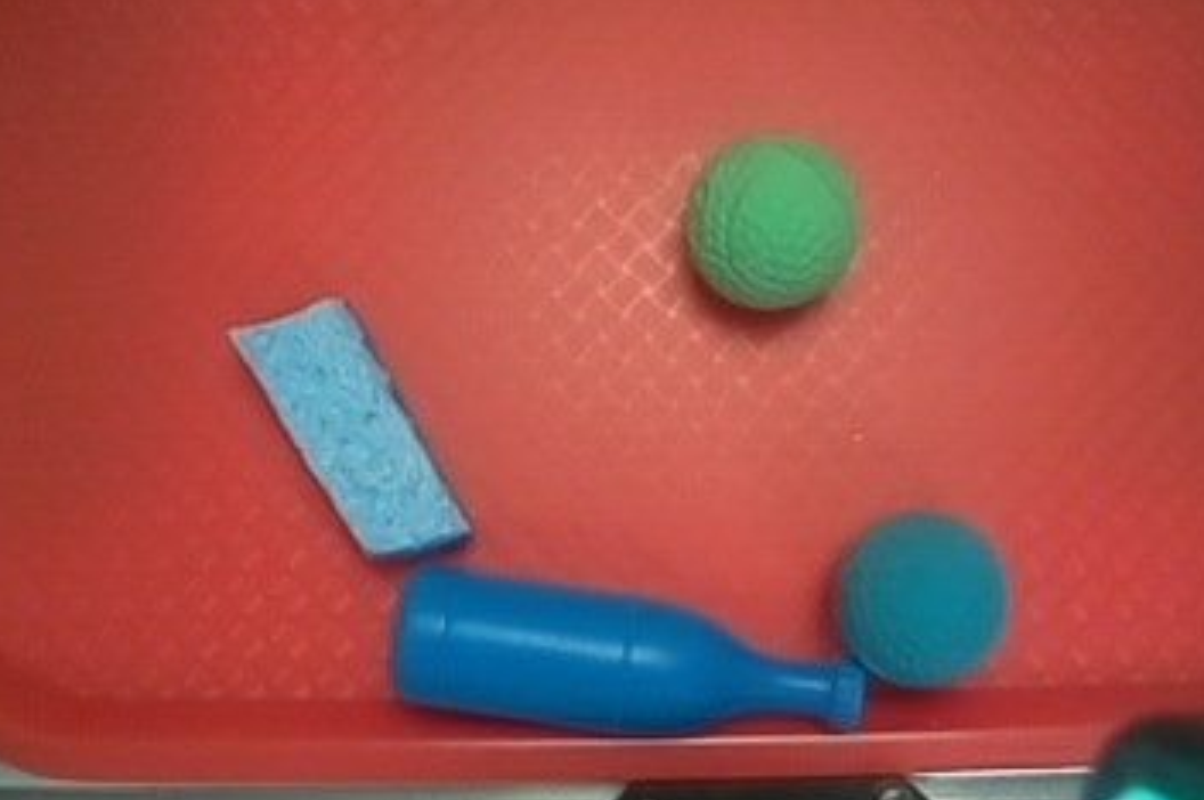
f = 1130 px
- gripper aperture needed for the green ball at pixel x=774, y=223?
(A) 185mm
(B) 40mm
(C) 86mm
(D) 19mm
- B
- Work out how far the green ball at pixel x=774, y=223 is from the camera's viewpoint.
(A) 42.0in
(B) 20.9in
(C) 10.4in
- C
